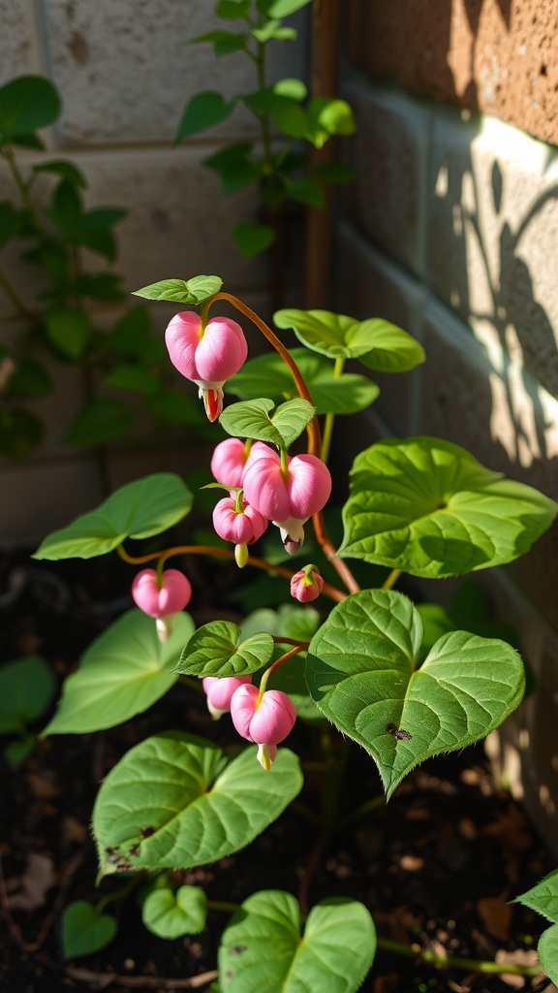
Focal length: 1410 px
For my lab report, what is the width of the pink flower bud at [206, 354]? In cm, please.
2.6
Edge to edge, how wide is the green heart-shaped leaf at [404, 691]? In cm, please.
7.2
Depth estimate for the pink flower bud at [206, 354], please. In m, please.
0.469
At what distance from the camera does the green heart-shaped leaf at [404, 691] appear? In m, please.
0.483
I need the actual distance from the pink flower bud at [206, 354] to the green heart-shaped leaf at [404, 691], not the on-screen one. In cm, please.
13.3
